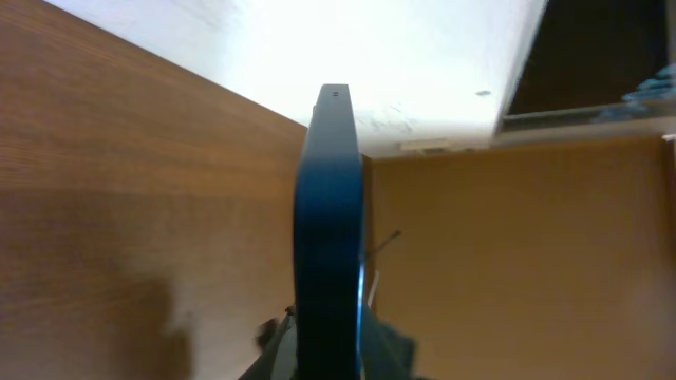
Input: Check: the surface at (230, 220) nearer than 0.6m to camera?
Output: Yes.
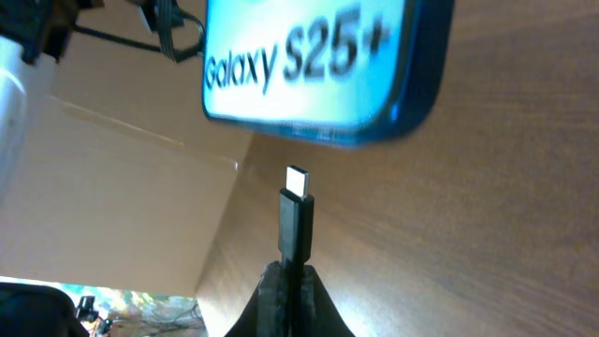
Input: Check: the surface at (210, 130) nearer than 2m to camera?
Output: Yes.
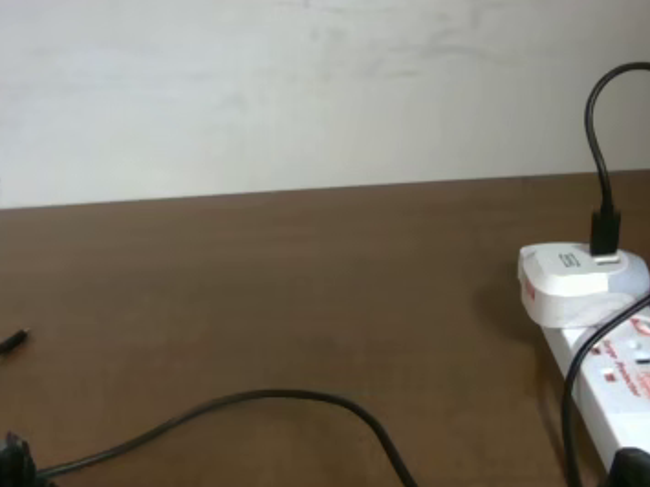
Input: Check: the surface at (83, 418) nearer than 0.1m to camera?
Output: No.
